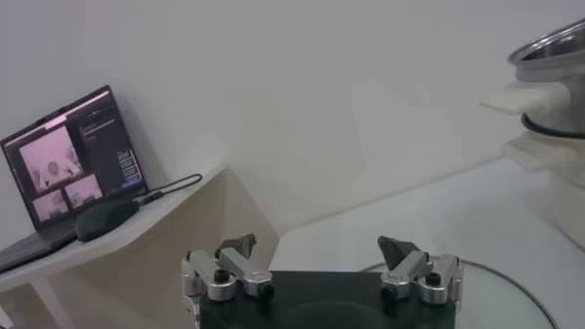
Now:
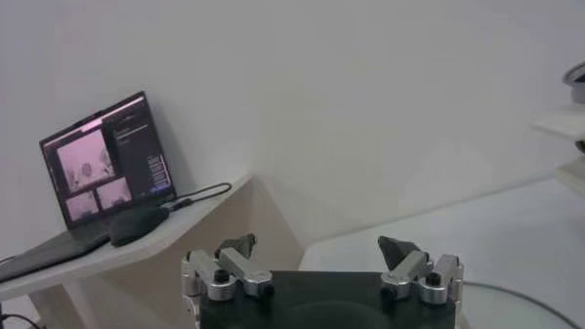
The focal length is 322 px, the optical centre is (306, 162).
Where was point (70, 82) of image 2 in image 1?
[29, 78]
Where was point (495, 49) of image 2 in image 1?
[454, 33]
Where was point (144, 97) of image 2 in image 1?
[109, 91]
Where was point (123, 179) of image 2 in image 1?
[92, 175]
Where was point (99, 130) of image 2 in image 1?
[63, 127]
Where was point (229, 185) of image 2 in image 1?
[199, 176]
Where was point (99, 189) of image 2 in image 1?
[67, 188]
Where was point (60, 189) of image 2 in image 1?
[25, 190]
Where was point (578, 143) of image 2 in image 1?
[523, 120]
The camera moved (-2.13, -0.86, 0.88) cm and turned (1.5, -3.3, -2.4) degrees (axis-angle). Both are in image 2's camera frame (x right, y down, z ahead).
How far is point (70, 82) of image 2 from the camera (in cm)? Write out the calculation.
Same point in image 1: (29, 78)
Lens distortion: small
Corrected for the turn = (29, 78) rotated by (-1.5, 3.3, 2.4) degrees = (65, 80)
Disparity in x = 65 - 70 = -5 px, too small to triangulate
Depth ≈ 77.5 cm
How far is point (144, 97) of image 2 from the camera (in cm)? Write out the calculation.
Same point in image 1: (109, 91)
Lens distortion: small
Corrected for the turn = (109, 91) rotated by (-1.5, 3.3, 2.4) degrees = (137, 94)
Disparity in x = 137 - 144 = -7 px, too small to triangulate
Depth ≈ 72.4 cm
